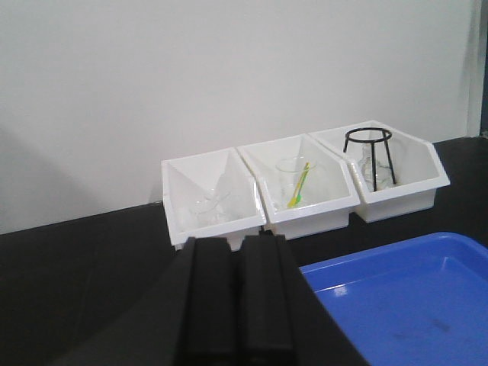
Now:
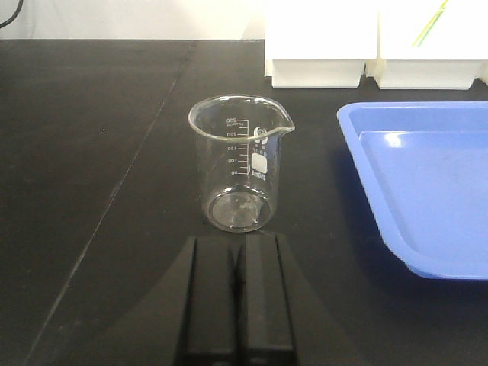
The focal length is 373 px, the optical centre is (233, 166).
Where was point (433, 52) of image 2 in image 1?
[309, 208]
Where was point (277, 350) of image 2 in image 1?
on the gripper
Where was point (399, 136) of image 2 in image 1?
hidden
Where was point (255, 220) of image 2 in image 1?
out of view
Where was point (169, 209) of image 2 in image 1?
out of view
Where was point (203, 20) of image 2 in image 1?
[108, 194]
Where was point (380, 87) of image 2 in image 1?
hidden
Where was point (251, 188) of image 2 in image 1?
out of view
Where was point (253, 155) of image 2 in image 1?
out of view
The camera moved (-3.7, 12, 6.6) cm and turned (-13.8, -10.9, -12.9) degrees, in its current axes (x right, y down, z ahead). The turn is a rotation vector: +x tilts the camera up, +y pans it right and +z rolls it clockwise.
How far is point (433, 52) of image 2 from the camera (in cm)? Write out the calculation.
Same point in image 1: (309, 208)
Lens distortion: small
Without the rotation = (309, 208) rotated by (13.8, 10.9, 12.9) degrees = (384, 143)
Disparity in y = 143 - 52 = 91 px
Pixels from centre = 143 - 166 = -23 px
Depth = (focal length * move down - pixels from centre * move ahead) / disparity = (373 * 12 - (-23) * 6.6) / 91 = (4476 - (-151.8)) / 91 = 4627.8 / 91 = 50.9 cm
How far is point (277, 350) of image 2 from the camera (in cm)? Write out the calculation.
Same point in image 1: it moves with the camera, so can't triangulate
Depth ≈ 6.7 cm
